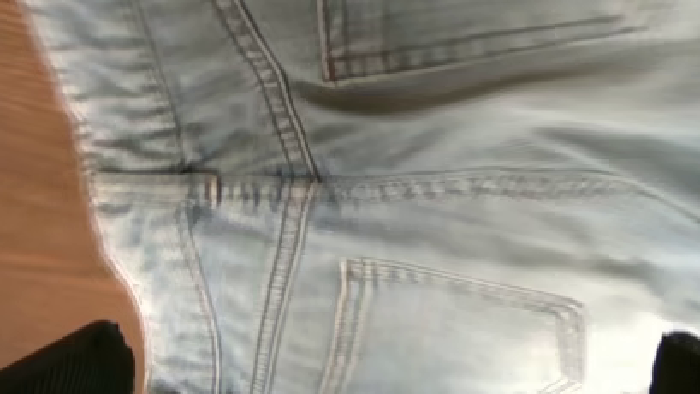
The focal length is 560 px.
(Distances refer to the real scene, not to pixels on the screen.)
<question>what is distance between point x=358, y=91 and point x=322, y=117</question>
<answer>About 1.9 centimetres apart.</answer>
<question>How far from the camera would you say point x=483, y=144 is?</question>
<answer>Looks like 21.3 centimetres.</answer>
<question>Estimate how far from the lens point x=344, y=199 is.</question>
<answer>The camera is 23.9 centimetres from point x=344, y=199.</answer>
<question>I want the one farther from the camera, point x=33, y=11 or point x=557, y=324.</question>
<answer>Farther: point x=557, y=324</answer>
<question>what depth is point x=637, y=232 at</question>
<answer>About 23.0 centimetres.</answer>
